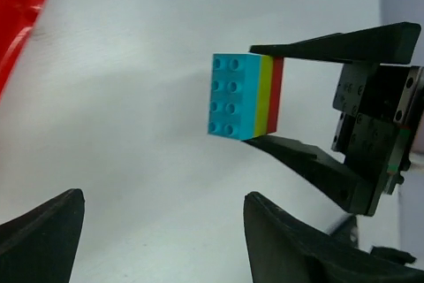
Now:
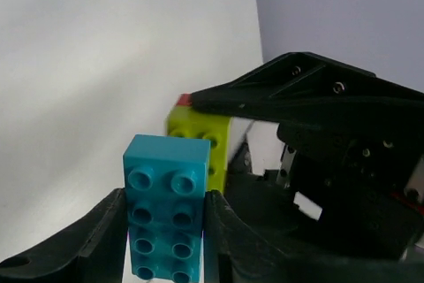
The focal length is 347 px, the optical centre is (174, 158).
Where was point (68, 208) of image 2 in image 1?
[167, 219]
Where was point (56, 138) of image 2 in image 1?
[171, 155]
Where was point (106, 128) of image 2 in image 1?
[214, 159]
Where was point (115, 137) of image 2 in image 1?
[220, 169]
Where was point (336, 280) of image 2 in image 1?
on the gripper
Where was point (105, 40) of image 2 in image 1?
hidden
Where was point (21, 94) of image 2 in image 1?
[152, 112]
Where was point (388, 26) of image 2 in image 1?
out of view
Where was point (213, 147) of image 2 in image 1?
moved
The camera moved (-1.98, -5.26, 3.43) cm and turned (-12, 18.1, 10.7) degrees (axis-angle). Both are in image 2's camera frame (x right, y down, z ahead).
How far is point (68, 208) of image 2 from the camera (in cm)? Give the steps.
In image 1: (167, 219)
Lens distortion: small
With the camera's turn undone = (167, 219) rotated by (12, -18.1, -10.7) degrees = (59, 158)
Shift in y = 158 - 208 = -50 px
Pixels from centre = 158 - 158 = 0 px
Depth = (focal length × move down - pixels from centre × move ahead) / shift = (347 × (-5.26) - 0 × 3.43) / (-50) = (-1825.22 - 0) / (-50) = -1825.22 / (-50) = 36.5 cm
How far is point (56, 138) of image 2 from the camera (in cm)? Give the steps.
In image 1: (171, 155)
Lens distortion: small
With the camera's turn undone = (171, 155) rotated by (12, -18.1, -10.7) degrees = (48, 90)
Shift in y = 90 - 138 = -48 px
Pixels from centre = 90 - 158 = -68 px
Depth = (focal length × move down - pixels from centre × move ahead) / shift = (347 × (-5.26) - (-68) × 3.43) / (-48) = (-1825.22 - (-233.24)) / (-48) = -1591.98 / (-48) = 33.2 cm
